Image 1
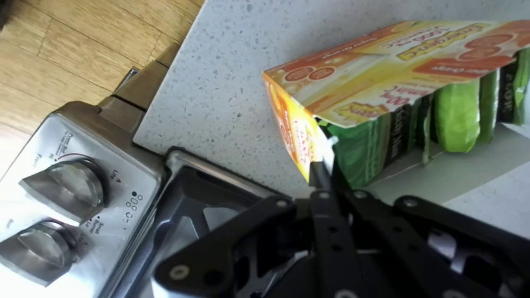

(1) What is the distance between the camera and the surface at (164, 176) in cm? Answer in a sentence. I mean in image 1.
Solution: The surface at (164, 176) has a depth from the camera of 26.2 cm.
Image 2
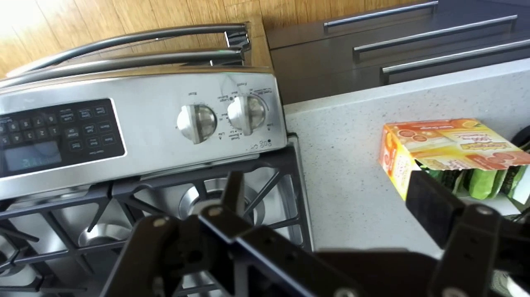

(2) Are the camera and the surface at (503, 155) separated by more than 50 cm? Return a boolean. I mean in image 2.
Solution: False
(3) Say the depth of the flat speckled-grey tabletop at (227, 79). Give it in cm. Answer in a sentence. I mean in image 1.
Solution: Relative to the camera, the flat speckled-grey tabletop at (227, 79) sits at a depth of 26.6 cm.
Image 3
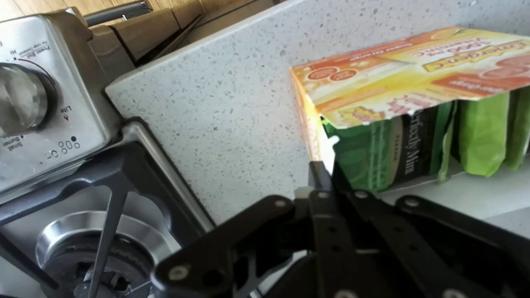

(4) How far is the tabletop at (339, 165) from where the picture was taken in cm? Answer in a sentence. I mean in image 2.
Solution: Looking through the camera, the tabletop at (339, 165) is about 50.0 cm away.
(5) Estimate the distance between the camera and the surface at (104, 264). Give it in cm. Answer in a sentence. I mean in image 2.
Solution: The surface at (104, 264) appears at a camera distance of 53.9 cm.
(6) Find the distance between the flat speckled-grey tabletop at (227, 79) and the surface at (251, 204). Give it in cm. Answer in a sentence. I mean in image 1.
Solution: The distance separating the flat speckled-grey tabletop at (227, 79) and the surface at (251, 204) is roughly 11.6 cm.
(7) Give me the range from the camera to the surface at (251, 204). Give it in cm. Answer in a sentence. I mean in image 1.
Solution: The surface at (251, 204) has a depth from the camera of 28.4 cm.
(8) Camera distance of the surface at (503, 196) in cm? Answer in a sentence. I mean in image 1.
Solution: The surface at (503, 196) lies at roughly 38.3 cm from the camera.
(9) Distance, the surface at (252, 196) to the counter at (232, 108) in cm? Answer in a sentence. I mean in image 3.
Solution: The vector from the surface at (252, 196) to the counter at (232, 108) has a length of 10.0 cm.
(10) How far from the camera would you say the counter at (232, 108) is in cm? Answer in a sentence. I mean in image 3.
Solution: Measured from the camera, the counter at (232, 108) is 27.5 cm away.
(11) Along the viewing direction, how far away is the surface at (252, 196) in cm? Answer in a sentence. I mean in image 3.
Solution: The estimated depth of the surface at (252, 196) from the camera is 32.2 cm.
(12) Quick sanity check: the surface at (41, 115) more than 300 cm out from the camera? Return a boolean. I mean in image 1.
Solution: False
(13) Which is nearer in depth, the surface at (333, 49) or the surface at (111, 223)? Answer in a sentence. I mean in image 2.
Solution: Looking at the surface at (333, 49) and the surface at (111, 223), the camera sits closer to the surface at (111, 223).
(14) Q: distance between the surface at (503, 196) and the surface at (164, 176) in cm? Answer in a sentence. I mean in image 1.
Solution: In the real scene, the surface at (503, 196) and the surface at (164, 176) are separated by 40.6 cm, point to point.
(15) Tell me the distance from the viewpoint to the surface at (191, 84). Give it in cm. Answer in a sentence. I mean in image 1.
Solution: Measured from the camera, the surface at (191, 84) is 26.1 cm away.
